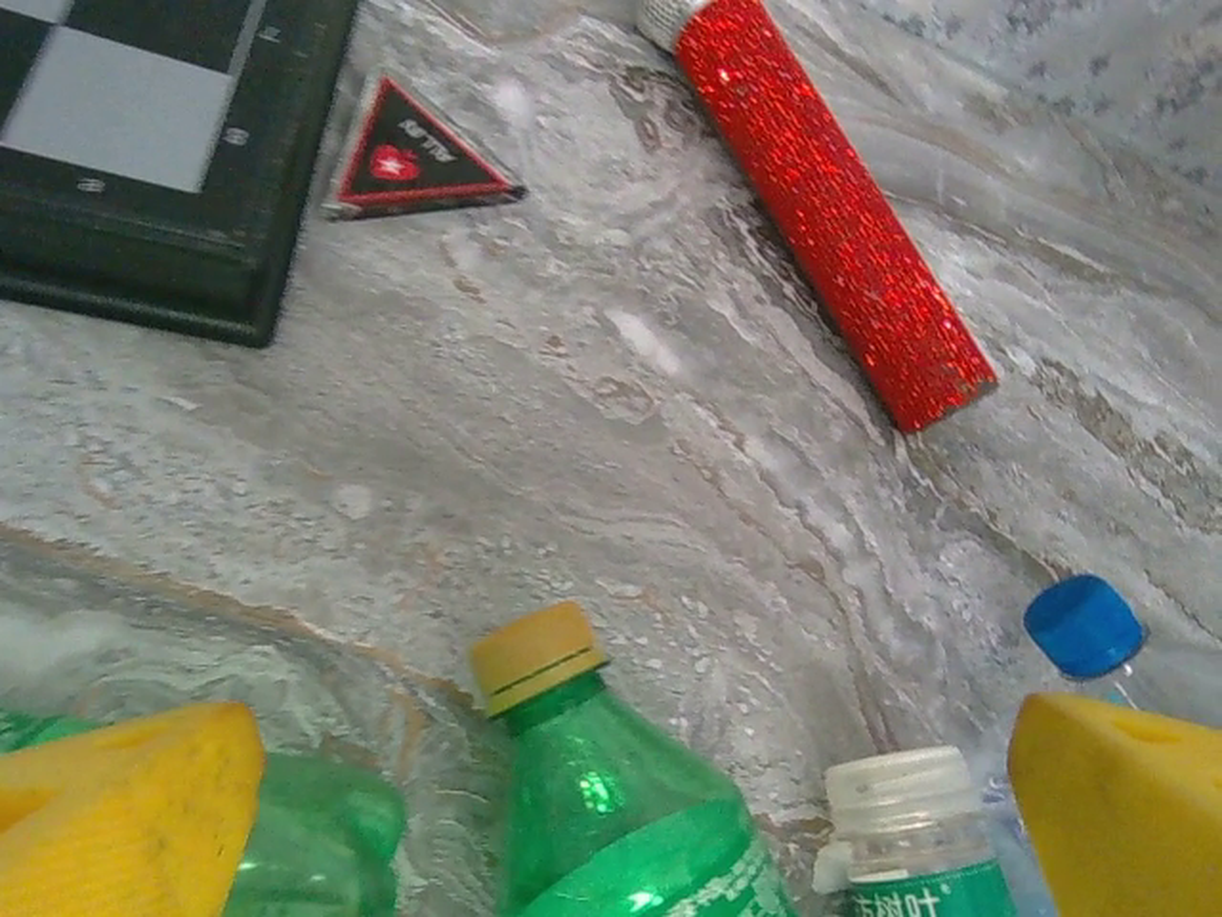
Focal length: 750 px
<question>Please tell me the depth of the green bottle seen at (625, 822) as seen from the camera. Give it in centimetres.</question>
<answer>15.3 centimetres.</answer>
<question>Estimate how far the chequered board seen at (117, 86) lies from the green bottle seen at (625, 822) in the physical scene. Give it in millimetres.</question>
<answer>214 millimetres.</answer>
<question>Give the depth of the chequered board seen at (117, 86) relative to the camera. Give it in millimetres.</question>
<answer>186 millimetres.</answer>
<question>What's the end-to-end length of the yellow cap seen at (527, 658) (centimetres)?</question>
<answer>2.8 centimetres.</answer>
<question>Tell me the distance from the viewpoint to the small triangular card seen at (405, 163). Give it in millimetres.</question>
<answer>250 millimetres.</answer>
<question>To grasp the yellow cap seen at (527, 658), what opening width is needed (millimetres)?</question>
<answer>16 millimetres.</answer>
